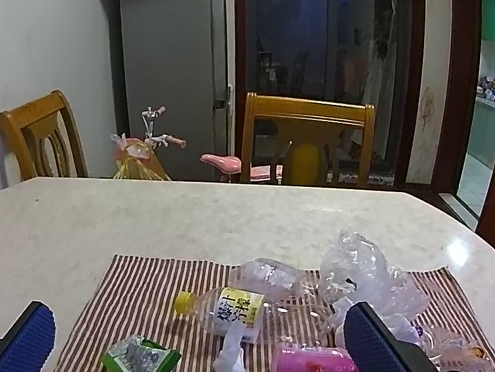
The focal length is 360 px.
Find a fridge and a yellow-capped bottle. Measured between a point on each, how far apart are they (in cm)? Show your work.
Fridge: pixel (171, 60), depth: about 185.7 cm
Yellow-capped bottle: pixel (229, 310), depth: about 42.4 cm
Offset across the image: about 93.2 cm
Depth offset = 185.7 - 42.4 = 143.3 cm
Straight-line distance = sqrt(offset across the image^2 + depth offset^2) = sqrt(93.2^2 + 143.3^2) = 170.9 cm
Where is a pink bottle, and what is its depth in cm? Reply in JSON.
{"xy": [307, 362], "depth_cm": 34.9}
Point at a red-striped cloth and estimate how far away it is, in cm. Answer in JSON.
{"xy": [142, 287], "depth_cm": 55.1}
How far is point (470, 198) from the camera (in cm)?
254.8
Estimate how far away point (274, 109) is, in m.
1.045
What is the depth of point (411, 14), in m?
2.179
